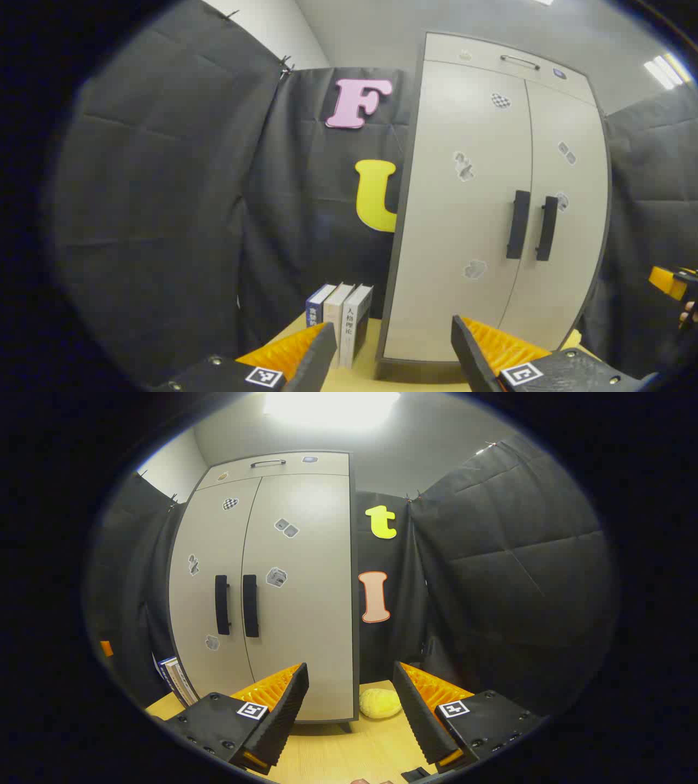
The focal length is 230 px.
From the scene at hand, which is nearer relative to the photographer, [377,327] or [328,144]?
[377,327]

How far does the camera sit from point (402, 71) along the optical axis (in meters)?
1.093

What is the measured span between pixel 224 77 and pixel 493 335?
45.06 inches

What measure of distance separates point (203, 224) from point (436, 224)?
82.5 centimetres

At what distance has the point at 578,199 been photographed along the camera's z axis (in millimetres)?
324

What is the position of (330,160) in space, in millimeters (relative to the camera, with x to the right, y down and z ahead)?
(-85, -185, 1037)

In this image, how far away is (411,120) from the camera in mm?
444

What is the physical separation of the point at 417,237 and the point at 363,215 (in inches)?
21.65

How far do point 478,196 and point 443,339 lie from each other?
385 mm

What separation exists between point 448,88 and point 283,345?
560 millimetres

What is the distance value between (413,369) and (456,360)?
0.204 m

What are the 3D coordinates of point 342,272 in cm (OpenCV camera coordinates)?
(-3.4, 38.3, 96.5)

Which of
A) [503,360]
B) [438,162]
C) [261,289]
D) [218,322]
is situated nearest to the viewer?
[503,360]

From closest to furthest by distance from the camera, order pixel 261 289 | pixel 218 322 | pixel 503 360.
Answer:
pixel 503 360 → pixel 218 322 → pixel 261 289

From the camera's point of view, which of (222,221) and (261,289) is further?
(261,289)

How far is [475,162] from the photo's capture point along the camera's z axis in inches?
15.93

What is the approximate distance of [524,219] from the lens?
13.23 inches

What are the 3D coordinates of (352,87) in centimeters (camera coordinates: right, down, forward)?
(-0.6, -65.7, 109.9)

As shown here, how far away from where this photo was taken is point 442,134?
42.6 cm

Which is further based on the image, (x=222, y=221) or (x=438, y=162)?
(x=222, y=221)

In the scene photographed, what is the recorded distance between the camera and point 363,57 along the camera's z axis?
77.56 inches

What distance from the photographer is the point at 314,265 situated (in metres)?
0.988

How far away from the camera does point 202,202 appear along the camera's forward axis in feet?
2.479
